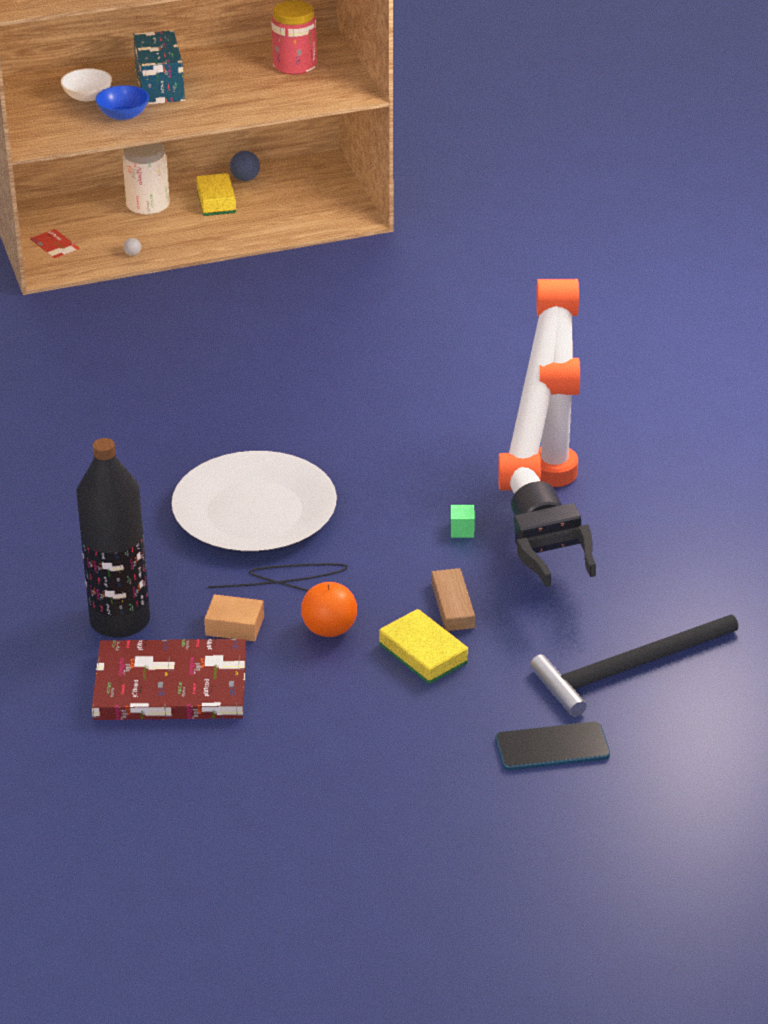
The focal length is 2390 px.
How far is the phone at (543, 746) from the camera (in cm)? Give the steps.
Actual span ~ 14.7 cm
Edge pixels: (498, 751), (605, 740)
Span in pixels = sqrt((605 - 498)**2 + (751 - 740)**2) = 108 px
Depth = focal length * actual span / span in pixels = 2390 * 14.7 / 108 = 325.3 cm
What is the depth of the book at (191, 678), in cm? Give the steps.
Actual span ~ 20.7 cm
Edge pixels: (95, 680), (244, 678)
Span in pixels = sqrt((244 - 95)**2 + (680 - 678)**2) = 149 px
Depth = focal length * actual span / span in pixels = 2390 * 20.7 / 149 = 332.0 cm
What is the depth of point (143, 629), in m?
3.45
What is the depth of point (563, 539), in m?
3.49
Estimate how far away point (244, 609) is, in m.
3.44
